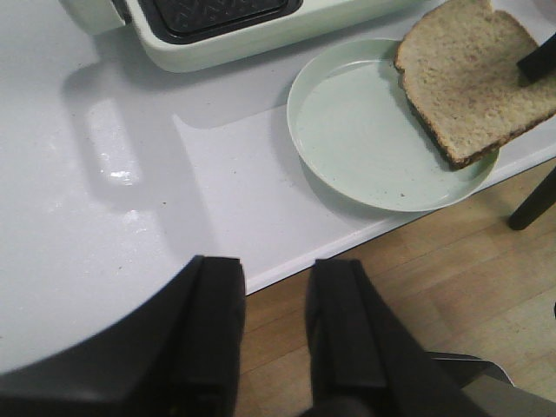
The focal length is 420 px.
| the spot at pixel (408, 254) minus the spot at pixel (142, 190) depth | 79.8 centimetres |
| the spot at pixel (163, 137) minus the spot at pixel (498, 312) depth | -71.0 centimetres |
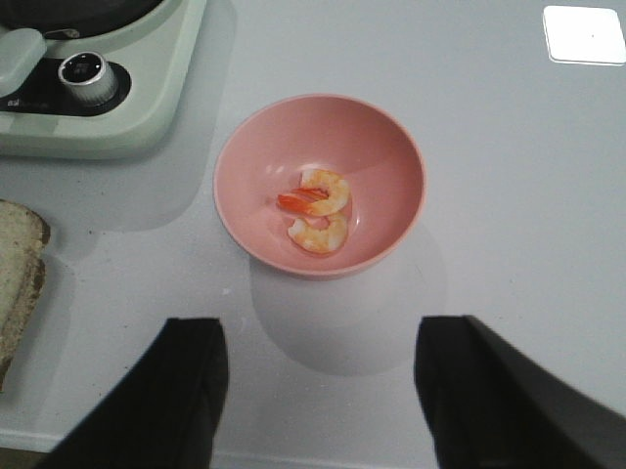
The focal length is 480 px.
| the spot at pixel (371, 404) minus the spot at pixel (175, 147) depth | -9.5 centimetres |
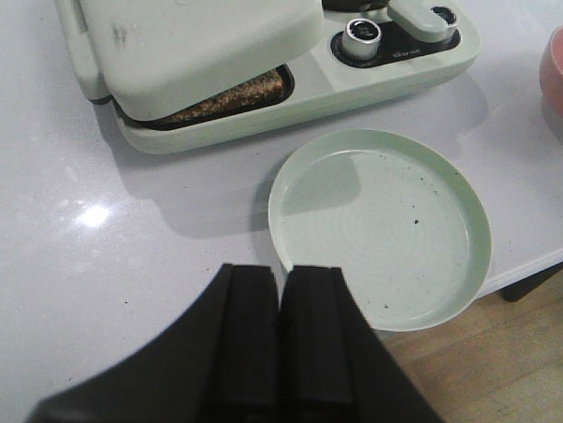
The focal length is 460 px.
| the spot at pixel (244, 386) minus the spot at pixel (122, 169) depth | -31.8 centimetres |
